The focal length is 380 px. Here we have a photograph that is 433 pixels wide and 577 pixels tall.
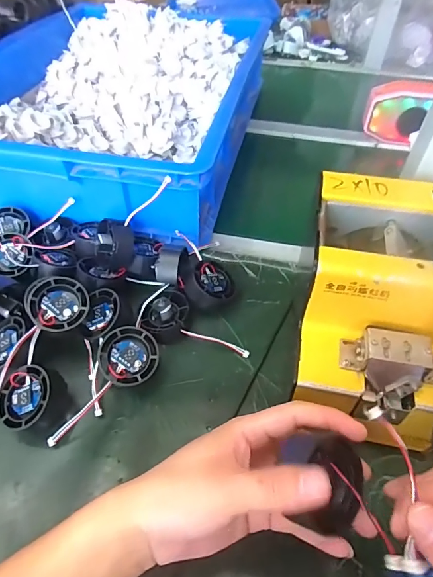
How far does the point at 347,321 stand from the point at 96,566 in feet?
0.757

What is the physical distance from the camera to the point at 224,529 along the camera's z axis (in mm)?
244

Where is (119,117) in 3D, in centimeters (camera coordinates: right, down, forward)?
(-15.6, -27.5, 61.8)

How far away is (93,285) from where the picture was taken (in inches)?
15.76

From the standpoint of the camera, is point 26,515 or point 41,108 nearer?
point 26,515

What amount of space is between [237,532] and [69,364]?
0.698ft

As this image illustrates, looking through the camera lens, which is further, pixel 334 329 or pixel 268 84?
pixel 268 84

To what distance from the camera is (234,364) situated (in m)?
0.377

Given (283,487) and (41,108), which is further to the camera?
(41,108)

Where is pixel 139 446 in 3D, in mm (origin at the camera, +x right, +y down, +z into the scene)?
(-64, 131, 317)

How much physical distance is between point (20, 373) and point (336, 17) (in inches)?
42.76

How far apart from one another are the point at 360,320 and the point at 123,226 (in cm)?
25.4

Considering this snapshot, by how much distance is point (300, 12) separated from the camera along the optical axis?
1103 mm

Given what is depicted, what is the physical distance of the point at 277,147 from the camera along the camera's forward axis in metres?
1.212

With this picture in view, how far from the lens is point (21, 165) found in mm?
424

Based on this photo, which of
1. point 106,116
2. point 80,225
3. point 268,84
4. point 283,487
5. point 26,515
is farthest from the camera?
point 268,84

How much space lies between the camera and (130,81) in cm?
62.0

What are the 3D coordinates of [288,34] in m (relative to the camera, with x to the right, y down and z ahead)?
(0.186, -0.652, 0.986)

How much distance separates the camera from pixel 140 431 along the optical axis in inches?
12.82

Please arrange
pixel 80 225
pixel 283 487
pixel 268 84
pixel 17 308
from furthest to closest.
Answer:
pixel 268 84 > pixel 80 225 > pixel 17 308 > pixel 283 487

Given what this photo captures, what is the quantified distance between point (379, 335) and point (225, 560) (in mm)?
193

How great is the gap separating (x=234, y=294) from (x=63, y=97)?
1.635 feet

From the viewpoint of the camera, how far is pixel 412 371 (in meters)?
0.272
